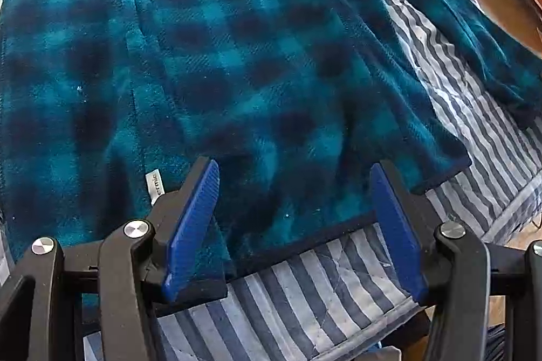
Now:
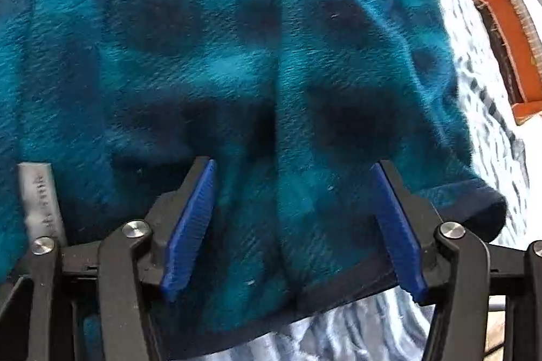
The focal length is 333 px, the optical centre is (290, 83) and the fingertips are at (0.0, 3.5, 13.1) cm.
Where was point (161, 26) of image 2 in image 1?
[207, 95]
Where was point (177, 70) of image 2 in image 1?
[223, 115]
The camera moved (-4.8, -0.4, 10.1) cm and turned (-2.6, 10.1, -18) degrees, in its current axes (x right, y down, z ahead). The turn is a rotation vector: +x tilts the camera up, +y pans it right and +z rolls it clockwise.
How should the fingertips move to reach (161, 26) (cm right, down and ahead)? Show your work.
Match in image 1: (207, 95)
Lens distortion: too large to triangulate
Depth ≈ 12.9 cm
Right of the camera ≈ -5.4 cm
Down from the camera ≈ -2.4 cm
Offset = (right, down, depth) − fingertips = (-5.4, -2.4, 12.9) − (0.0, 3.5, 13.1) = (-5.4, -5.9, -0.2) cm
Between the fingers? no
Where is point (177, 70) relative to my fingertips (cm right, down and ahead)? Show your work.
Match in image 1: (223, 115)
Lens distortion: too large to triangulate
Depth ≈ 12.6 cm
Right of the camera ≈ -4.5 cm
Down from the camera ≈ -0.5 cm
Offset = (right, down, depth) − fingertips = (-4.5, -0.5, 12.6) − (0.0, 3.5, 13.1) = (-4.5, -4.0, -0.5) cm
Between the fingers? no
